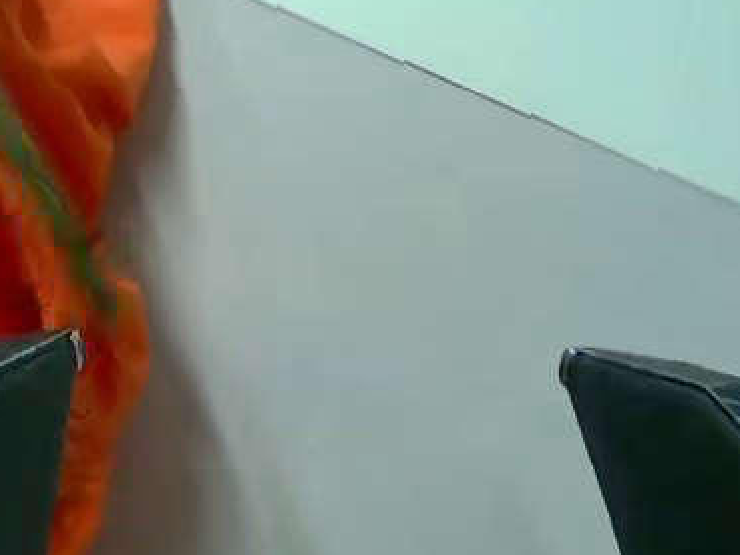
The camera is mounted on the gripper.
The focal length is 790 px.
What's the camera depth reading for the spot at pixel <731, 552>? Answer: 2.9 inches
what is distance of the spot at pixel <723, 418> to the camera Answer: 3.0 inches
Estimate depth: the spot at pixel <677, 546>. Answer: 3.2 inches
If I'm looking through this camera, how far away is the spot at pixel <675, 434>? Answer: 3.2 inches
